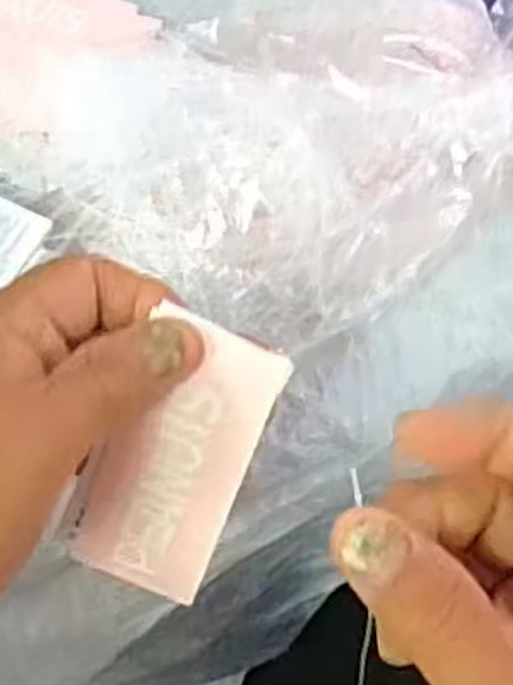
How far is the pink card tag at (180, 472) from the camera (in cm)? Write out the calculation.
Endpoints: (224, 328), (117, 580)
Physical span: about 8.7 cm
Span in pixels = sqrt((224 - 117)^2 + (580 - 328)^2) = 274 px
Focal length: about 990 px
Distance = focal length * physical span / span in pixels = 990 * 8.7 / 274 = 31.4 cm
